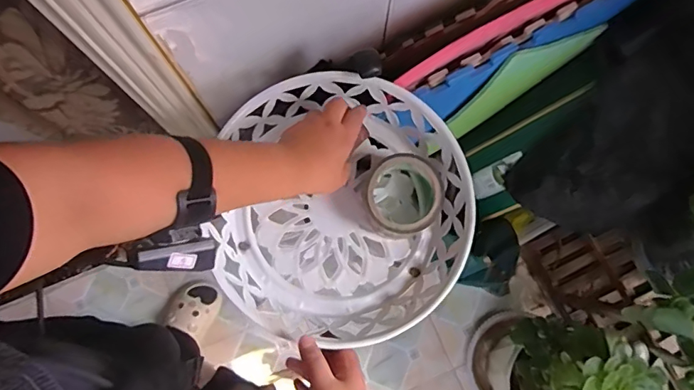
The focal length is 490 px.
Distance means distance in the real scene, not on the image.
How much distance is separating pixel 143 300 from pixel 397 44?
35.98 inches

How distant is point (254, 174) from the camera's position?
0.476m

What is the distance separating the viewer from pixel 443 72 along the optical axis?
0.629 m

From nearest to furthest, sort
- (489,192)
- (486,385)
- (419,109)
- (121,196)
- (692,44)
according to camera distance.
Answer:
(121,196) → (419,109) → (692,44) → (489,192) → (486,385)

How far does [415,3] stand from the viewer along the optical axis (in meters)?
0.683

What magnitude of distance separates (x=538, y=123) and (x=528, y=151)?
0.181 feet

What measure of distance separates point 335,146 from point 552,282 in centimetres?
93.7

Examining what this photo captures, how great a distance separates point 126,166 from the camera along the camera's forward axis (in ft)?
1.195

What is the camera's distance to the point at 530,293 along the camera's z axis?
4.111ft

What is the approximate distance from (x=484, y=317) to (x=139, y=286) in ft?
2.900

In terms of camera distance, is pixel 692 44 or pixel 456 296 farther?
pixel 456 296

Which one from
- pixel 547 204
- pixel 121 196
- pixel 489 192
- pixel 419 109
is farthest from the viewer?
pixel 489 192

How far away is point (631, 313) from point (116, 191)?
2.028ft

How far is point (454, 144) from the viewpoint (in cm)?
60.1

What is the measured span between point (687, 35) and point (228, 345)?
1125 mm

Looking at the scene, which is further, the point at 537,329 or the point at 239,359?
the point at 239,359

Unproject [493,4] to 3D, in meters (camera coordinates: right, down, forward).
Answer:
(0.202, -0.262, 0.677)

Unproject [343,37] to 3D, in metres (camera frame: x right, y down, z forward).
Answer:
(-0.005, -0.215, 0.671)

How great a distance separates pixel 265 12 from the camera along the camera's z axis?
1.985 feet

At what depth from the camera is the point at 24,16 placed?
70.7cm

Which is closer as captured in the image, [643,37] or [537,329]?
[643,37]

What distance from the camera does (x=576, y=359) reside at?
82.2 centimetres

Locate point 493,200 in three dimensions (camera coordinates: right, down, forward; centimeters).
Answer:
(30.5, 1.1, 102.0)
